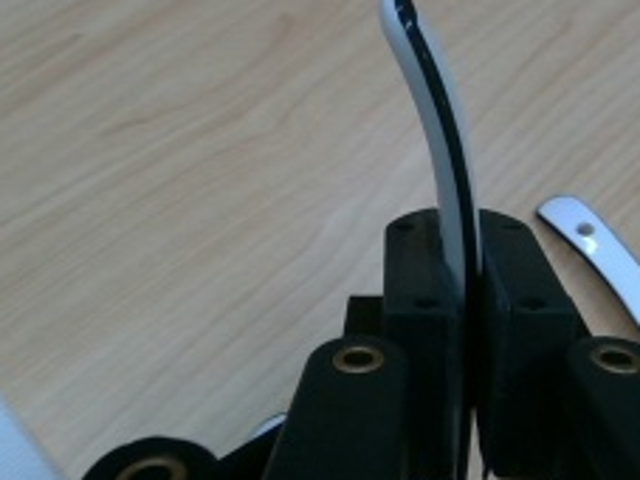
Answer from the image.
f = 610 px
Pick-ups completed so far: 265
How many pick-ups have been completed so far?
So far, 265 pick-ups have been completed.
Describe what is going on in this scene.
A black gripper is holding a thin, curved piece that is white with a black side, above a light wood-grain surface. Another curved white piece with a hole near its end lies to the right. A pale corner of something also shows at the lower left.
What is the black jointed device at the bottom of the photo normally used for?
Gripping and holding objects
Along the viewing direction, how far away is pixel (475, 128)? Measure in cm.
24.6 centimeters
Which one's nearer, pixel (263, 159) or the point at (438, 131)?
The point at (438, 131)
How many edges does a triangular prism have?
A triangular prism has nine edges.
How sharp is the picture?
Rather soft and slightly blurry
